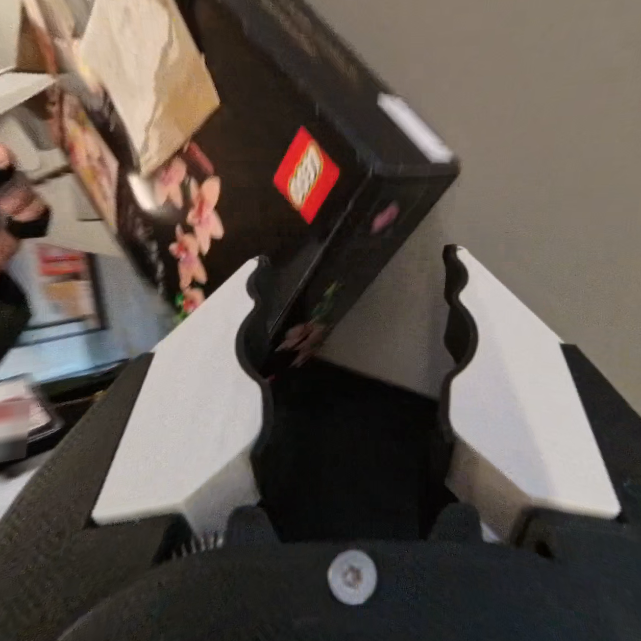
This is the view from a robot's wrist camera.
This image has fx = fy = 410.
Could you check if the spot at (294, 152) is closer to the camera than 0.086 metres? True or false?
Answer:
false
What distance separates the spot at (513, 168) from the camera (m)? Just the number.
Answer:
0.151
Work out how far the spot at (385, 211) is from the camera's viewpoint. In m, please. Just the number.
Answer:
0.154
